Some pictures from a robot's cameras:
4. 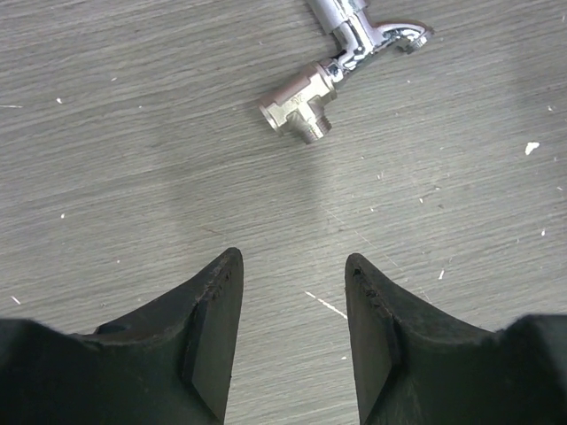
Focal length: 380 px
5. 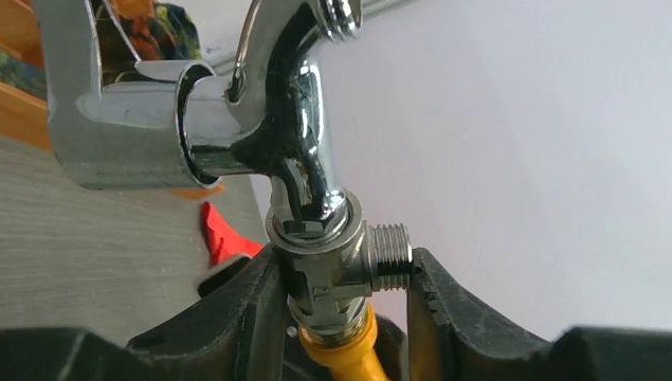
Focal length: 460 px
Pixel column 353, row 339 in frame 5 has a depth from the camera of 14.4 cm.
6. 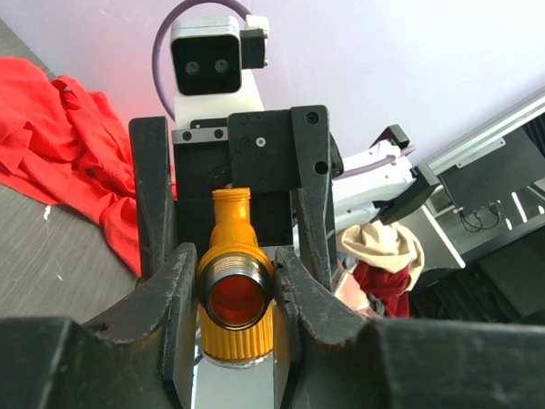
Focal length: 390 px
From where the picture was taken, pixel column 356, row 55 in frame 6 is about 70.4 cm away.
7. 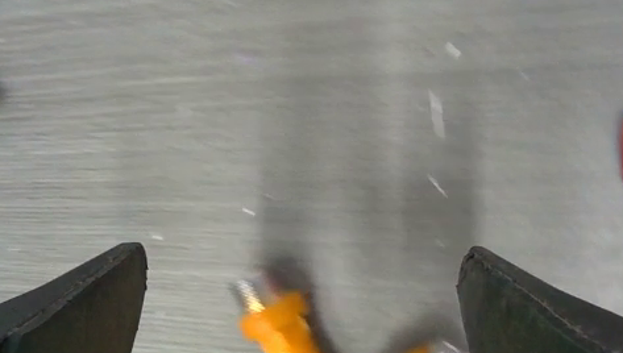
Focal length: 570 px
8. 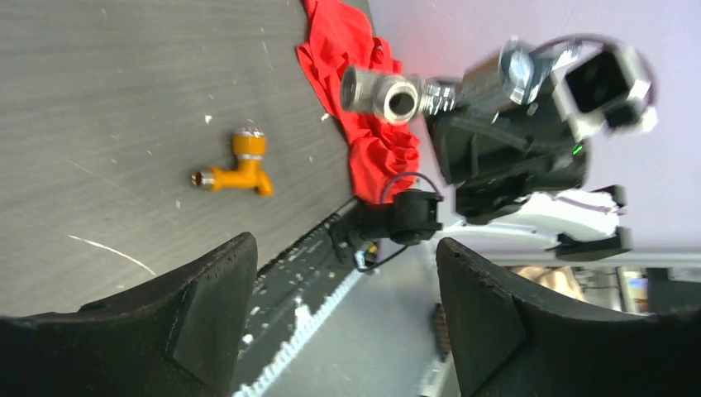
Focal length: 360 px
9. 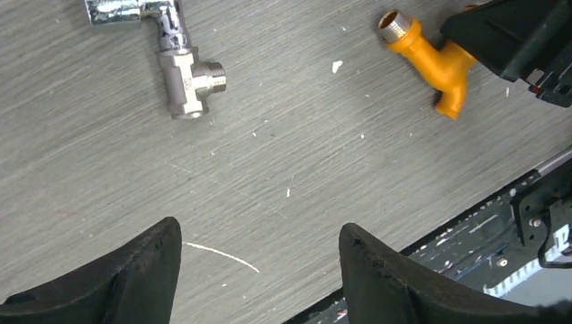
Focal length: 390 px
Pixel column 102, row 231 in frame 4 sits 25.6 cm from the camera.
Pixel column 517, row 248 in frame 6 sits 537.0 cm from the camera.
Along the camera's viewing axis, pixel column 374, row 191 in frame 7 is 22.5 cm out.
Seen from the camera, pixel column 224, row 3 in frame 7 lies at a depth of 23.7 cm.
